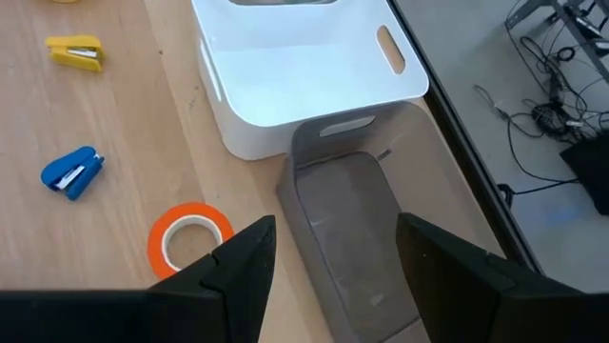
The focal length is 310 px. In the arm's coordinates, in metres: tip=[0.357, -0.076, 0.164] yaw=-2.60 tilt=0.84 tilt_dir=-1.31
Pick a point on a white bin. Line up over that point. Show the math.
White bin: at (295, 67)
Going straight down, the gripper lands at: (256, 276)
Offset right in the image ≈ 0.025 m
Offset up in the image ≈ 0.224 m
Image right, in the arm's axes = (cos(yaw), sin(yaw)) = (cos(-2.60), sin(-2.60)) = (-0.857, -0.516)
Image up, in the arm's axes = (-sin(yaw), cos(yaw)) = (0.516, -0.857)
Move = offset right · image right + offset up · image up = 0.025 · (-0.857, -0.516) + 0.224 · (0.516, -0.857) = (0.094, -0.205) m
New position = tip + move = (0.357, -0.076) + (0.094, -0.205) = (0.451, -0.281) m
Distance to move = √(0.094² + (-0.205)²) = 0.226 m
Already lined up (within 0.02 m)? 0.226 ≥ 0.02, so no
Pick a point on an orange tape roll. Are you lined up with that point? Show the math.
Orange tape roll: at (188, 213)
Going straight down, the gripper lands at: (256, 276)
Offset right in the image ≈ -0.059 m
Offset up in the image ≈ 0.039 m
Image right, in the arm's axes = (cos(yaw), sin(yaw)) = (cos(-2.60), sin(-2.60)) = (-0.857, -0.516)
Image up, in the arm's axes = (-sin(yaw), cos(yaw)) = (0.516, -0.857)
Move = offset right · image right + offset up · image up = -0.059 · (-0.857, -0.516) + 0.039 · (0.516, -0.857) = (0.071, -0.003) m
New position = tip + move = (0.357, -0.076) + (0.071, -0.003) = (0.428, -0.079) m
Distance to move = √(0.071² + (-0.003)²) = 0.071 m
Lined up (within 0.02 m)? 0.071 ≥ 0.02, so no
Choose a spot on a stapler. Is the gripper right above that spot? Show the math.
Stapler: at (68, 174)
Going straight down, the gripper lands at: (256, 276)
Offset right in the image ≈ -0.147 m
Offset up in the image ≈ 0.062 m
Image right, in the arm's axes = (cos(yaw), sin(yaw)) = (cos(-2.60), sin(-2.60)) = (-0.857, -0.516)
Image up, in the arm's axes = (-sin(yaw), cos(yaw)) = (0.516, -0.857)
Move = offset right · image right + offset up · image up = -0.147 · (-0.857, -0.516) + 0.062 · (0.516, -0.857) = (0.158, 0.023) m
New position = tip + move = (0.357, -0.076) + (0.158, 0.023) = (0.515, -0.053) m
Distance to move = √(0.158² + 0.023²) = 0.160 m
Lined up (within 0.02 m)? 0.160 ≥ 0.02, so no
